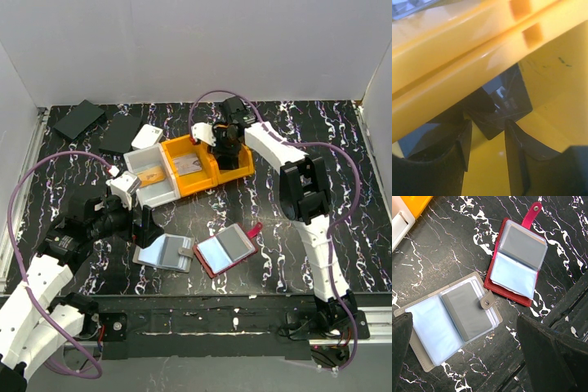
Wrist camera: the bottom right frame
L/R offset to the grey card holder near 431,330 from the tips, in cm? Positive means right. -5.0
Quick one: depth of the grey card holder near 431,330, in cm? 26.4
